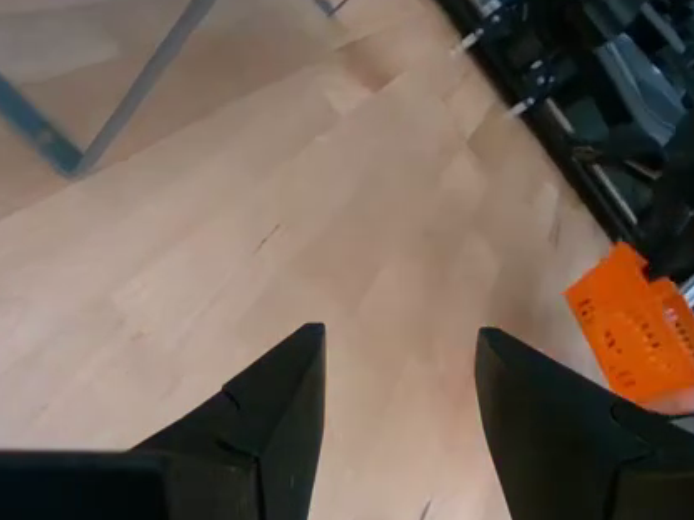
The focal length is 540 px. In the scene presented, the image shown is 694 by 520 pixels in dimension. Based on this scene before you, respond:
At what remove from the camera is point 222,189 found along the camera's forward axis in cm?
28.7

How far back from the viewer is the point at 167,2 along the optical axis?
0.322m

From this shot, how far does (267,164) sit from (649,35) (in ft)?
3.712

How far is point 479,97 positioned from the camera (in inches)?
23.67

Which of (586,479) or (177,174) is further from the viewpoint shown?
(177,174)

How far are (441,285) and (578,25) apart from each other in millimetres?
421

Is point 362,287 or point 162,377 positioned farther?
point 362,287

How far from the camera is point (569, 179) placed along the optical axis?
68.2cm

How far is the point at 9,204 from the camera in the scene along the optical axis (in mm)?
209

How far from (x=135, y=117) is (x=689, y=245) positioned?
1.382ft

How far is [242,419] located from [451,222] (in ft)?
1.254

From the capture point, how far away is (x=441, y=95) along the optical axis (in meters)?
0.532

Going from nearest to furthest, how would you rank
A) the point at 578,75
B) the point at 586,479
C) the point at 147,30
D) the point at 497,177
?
the point at 586,479, the point at 147,30, the point at 497,177, the point at 578,75

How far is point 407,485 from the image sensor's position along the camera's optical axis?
0.283 m

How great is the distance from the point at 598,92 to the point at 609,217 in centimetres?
32.7

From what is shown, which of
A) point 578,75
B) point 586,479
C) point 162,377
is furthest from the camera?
point 578,75

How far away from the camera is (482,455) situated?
0.335 m

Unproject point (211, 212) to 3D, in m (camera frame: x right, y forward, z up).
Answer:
(-0.069, 0.275, 0.024)

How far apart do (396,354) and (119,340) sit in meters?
0.162

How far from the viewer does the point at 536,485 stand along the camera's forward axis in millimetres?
79

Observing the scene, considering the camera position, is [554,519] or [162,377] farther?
[162,377]

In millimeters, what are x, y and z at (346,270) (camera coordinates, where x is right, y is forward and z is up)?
(-1, 324, -6)

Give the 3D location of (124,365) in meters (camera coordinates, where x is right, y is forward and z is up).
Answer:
(-0.087, 0.212, -0.042)
